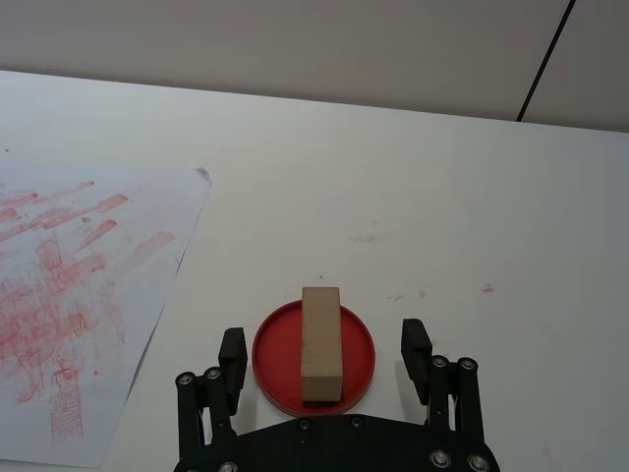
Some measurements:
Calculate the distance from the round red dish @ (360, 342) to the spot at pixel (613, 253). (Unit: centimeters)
20.2
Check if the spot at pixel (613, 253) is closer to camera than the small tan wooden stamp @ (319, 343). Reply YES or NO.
NO
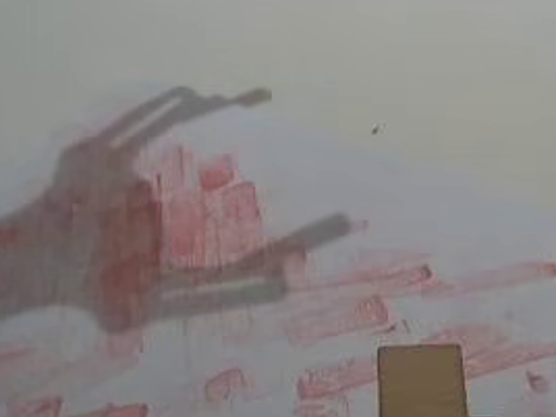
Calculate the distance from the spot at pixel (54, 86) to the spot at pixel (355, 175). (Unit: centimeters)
15.8
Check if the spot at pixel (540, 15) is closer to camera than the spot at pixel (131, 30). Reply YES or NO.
YES
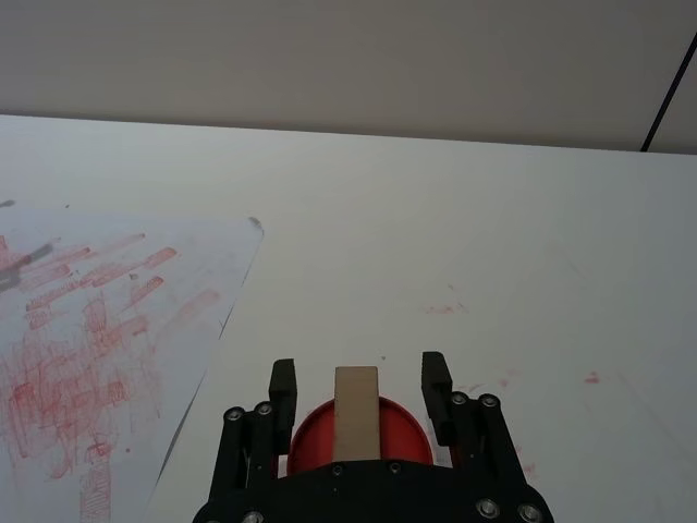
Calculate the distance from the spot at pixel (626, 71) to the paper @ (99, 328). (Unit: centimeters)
39.6
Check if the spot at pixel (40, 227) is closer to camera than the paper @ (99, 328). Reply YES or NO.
NO
